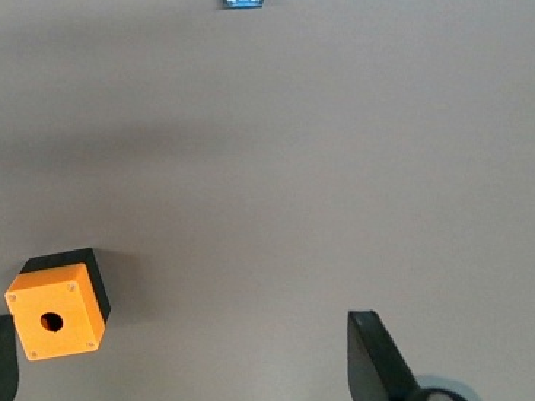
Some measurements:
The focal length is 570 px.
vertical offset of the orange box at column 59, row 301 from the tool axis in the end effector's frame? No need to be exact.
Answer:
15 centimetres down.
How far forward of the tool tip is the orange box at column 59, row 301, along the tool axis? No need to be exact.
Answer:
35 centimetres.
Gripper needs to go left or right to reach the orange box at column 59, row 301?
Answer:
Left.
